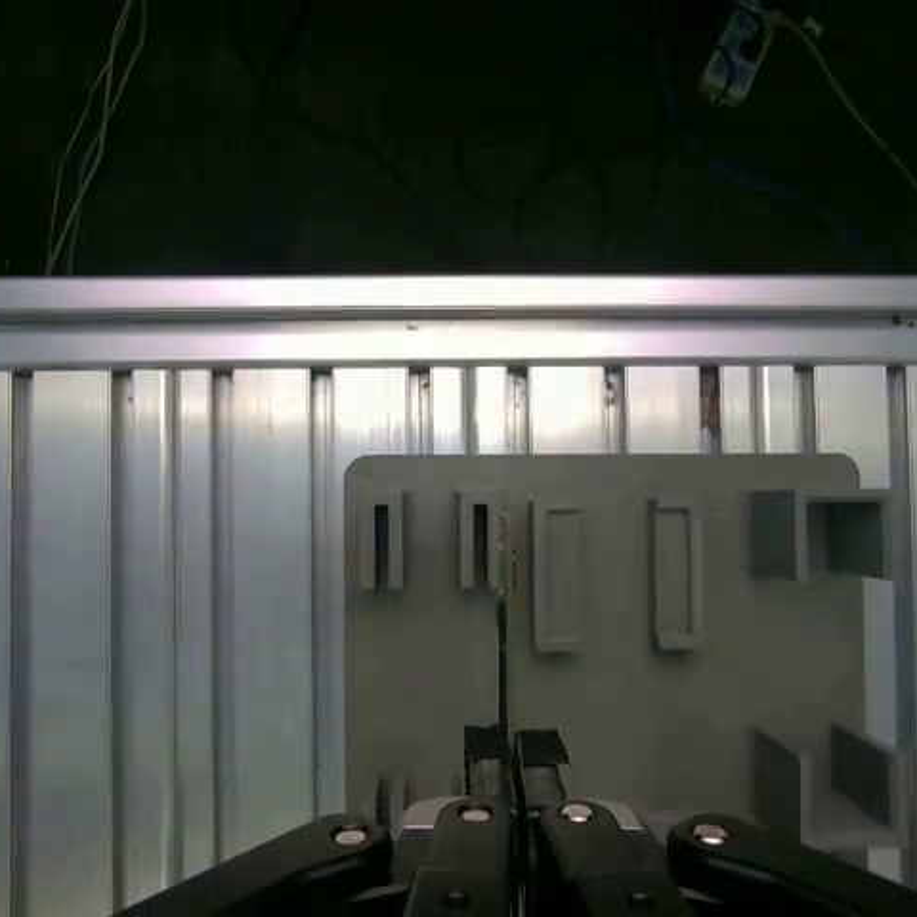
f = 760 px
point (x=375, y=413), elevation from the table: 0.0 cm
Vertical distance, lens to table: 30.6 cm
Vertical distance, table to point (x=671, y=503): 1.9 cm
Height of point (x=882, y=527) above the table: 4.5 cm
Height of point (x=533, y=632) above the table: 1.6 cm
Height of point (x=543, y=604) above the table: 1.9 cm
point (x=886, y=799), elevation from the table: 4.5 cm
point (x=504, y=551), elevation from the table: 1.8 cm
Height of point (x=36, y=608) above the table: 0.0 cm
